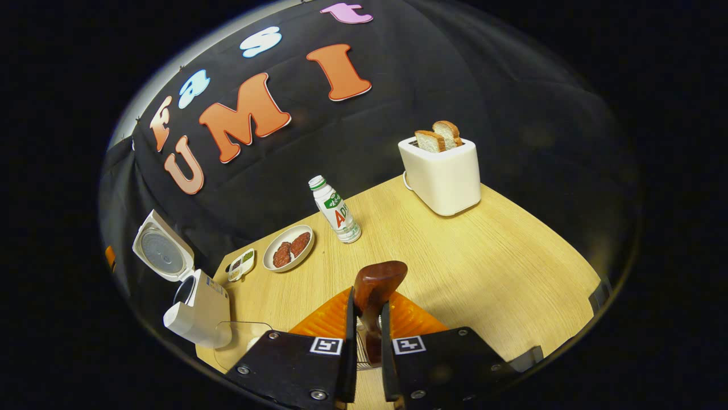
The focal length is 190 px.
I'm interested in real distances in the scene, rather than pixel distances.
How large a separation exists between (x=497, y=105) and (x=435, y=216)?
652mm

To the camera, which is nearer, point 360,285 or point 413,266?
point 360,285

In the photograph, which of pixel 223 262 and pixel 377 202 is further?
pixel 223 262

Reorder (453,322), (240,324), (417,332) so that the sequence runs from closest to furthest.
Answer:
(417,332) < (453,322) < (240,324)

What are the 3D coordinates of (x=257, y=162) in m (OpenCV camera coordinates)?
(-0.428, -0.209, 0.615)

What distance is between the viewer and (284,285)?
40.0 cm

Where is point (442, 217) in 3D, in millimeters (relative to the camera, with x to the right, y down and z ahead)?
(175, 23, 389)

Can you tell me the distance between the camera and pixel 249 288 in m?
0.437

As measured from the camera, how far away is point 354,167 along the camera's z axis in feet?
2.292

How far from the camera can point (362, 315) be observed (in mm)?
109

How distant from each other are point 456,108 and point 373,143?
0.409 m

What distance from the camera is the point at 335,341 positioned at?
6.3 centimetres

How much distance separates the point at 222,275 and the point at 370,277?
877 mm

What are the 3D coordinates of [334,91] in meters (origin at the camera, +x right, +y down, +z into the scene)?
(-0.112, -0.480, 0.525)

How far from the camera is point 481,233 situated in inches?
11.83

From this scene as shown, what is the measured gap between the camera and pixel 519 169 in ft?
1.903

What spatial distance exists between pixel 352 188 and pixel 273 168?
341mm

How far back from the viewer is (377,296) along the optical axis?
100 millimetres

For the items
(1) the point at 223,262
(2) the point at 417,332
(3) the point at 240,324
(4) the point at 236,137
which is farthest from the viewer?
(1) the point at 223,262

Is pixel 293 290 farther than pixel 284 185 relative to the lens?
No

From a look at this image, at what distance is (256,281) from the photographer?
0.460m

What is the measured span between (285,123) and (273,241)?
48.6 cm

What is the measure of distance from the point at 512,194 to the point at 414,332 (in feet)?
3.080
